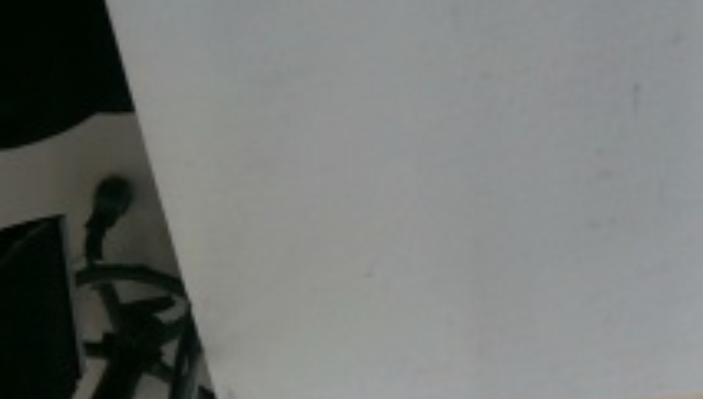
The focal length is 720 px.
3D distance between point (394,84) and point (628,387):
22 centimetres.
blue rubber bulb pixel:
Not in frame.
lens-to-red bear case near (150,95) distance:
Red bear case not visible.
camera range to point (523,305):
39 centimetres.
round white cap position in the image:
Not found.
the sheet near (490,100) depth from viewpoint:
34 centimetres.
